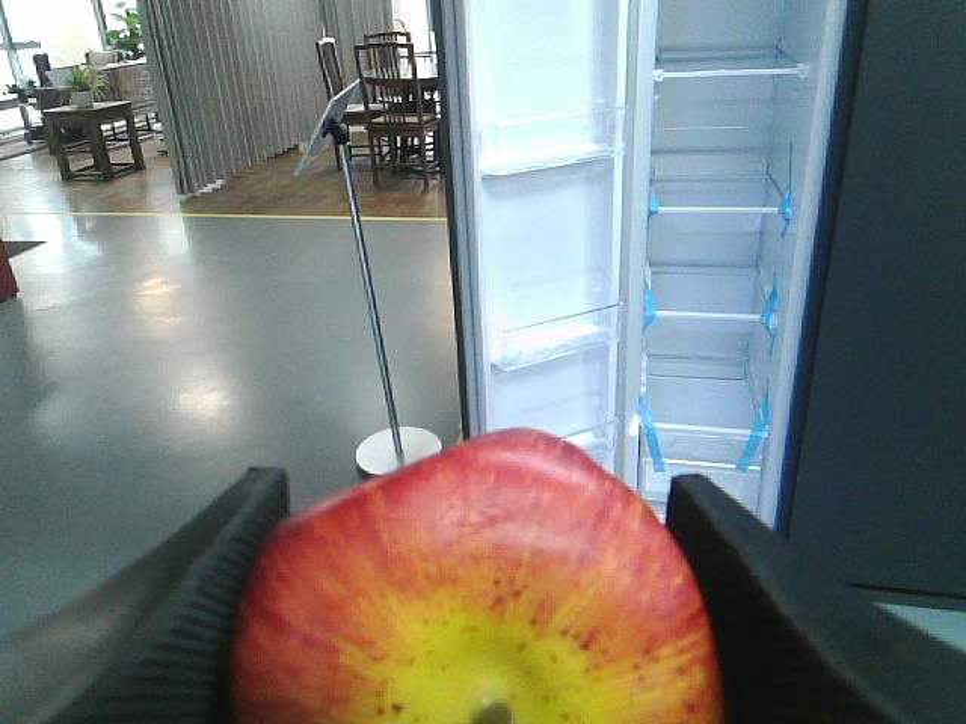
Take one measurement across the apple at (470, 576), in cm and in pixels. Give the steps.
Real size ~ 5.4 cm
Endpoints: (252, 576), (692, 576)
Size in pixels = 692 - 252 = 440 px
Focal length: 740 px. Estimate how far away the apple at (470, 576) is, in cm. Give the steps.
Depth = focal length * real size / size in pixels = 740 * 5.4 / 440 = 9.1 cm
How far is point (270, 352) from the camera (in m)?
3.18
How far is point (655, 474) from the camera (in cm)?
187.6
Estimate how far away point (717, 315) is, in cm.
204.8
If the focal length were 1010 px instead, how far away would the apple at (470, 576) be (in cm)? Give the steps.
Depth = focal length * real size / size in pixels = 1010 * 5.4 / 440 = 12.4 cm
